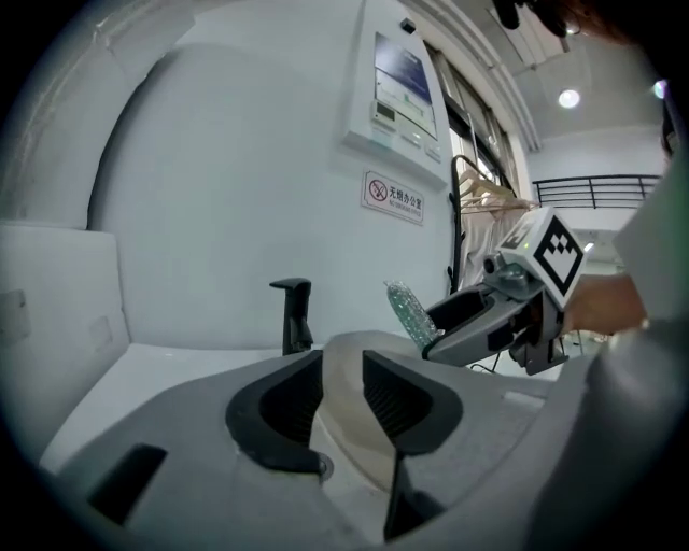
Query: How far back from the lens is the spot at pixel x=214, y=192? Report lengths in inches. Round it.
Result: About 10 inches
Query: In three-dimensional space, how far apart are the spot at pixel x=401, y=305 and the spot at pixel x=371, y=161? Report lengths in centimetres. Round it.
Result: About 45 centimetres
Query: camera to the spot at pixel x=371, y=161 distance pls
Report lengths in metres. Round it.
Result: About 0.42 metres
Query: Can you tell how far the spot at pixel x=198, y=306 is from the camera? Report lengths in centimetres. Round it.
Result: About 26 centimetres
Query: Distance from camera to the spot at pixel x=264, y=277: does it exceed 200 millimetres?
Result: Yep
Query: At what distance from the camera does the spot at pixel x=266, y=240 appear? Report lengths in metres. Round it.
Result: About 0.32 metres
